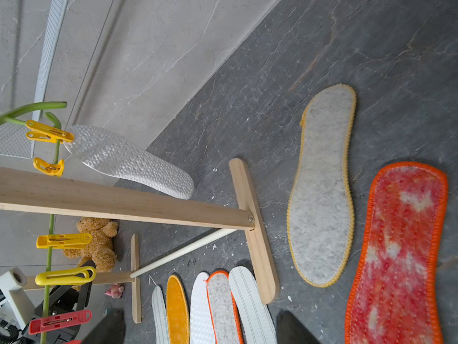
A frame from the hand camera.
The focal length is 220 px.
[request] Distance, please: fingertips to the yellow clip @ (x=55, y=278). Report lengths in centimetres. A rough figure will do. Write numbers in words.
[reply] Twenty-three centimetres.
